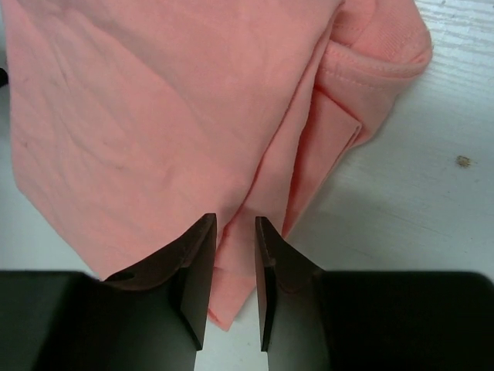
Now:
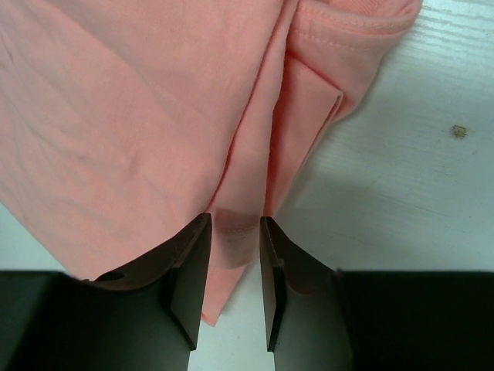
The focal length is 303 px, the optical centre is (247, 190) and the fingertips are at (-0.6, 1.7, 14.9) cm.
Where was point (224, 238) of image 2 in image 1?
[246, 247]
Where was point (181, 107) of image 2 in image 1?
[218, 128]
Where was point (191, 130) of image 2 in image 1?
[224, 149]
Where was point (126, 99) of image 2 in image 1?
[169, 119]
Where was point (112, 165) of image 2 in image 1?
[147, 176]
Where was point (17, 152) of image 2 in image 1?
[56, 160]
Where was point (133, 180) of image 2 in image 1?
[165, 190]
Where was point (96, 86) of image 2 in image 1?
[142, 106]
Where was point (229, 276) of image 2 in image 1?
[245, 284]
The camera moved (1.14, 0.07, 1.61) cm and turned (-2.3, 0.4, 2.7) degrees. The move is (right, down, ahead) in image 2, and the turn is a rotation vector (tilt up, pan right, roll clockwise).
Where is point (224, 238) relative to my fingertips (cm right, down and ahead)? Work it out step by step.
Match in image 1: (246, 247)
Lens distortion: small
With the camera's turn undone = (246, 247) rotated by (2.3, -0.4, -2.7) degrees = (246, 235)
Shift in x = 246 - 224 = 22 px
Pixels from centre = 246 - 247 = -1 px
Depth = (focal length * move right - pixels from centre * move ahead) / shift = (303 * 1.14 - (-1) * 1.61) / 22 = (345.42 - (-1.61)) / 22 = 347.03 / 22 = 15.8 cm
Right of the camera = (x - centre x) * depth / focal length = (224 - 247) * 15.8 / 303 = -1.2 cm
Down from the camera = (y - centre y) * depth / focal length = (238 - 190) * 15.8 / 303 = 2.5 cm
From the fingertips = (right, down, depth) - fingertips = (-1.2, 2.5, 15.8) - (-0.6, 1.7, 14.9) = (-0.6, 0.8, 0.9) cm
Would the fingertips close on that exact spot? maybe
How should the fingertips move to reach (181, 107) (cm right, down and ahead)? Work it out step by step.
Match in image 1: (218, 128)
Lens distortion: small
With the camera's turn undone = (218, 128) rotated by (2.3, -0.4, -2.7) degrees = (212, 117)
Shift in x = 212 - 181 = 31 px
Pixels from centre = 212 - 247 = -35 px
Depth = (focal length * move right - pixels from centre * move ahead) / shift = (303 * 1.14 - (-35) * 1.61) / 31 = (345.42 - (-56.35)) / 31 = 401.77 / 31 = 13.0 cm
Right of the camera = (x - centre x) * depth / focal length = (181 - 247) * 13.0 / 303 = -2.8 cm
Down from the camera = (y - centre y) * depth / focal length = (107 - 190) * 13.0 / 303 = -3.6 cm
From the fingertips = (right, down, depth) - fingertips = (-2.8, -3.6, 13.0) - (-0.6, 1.7, 14.9) = (-2.2, -5.3, -1.9) cm
Would the fingertips close on that exact spot? no
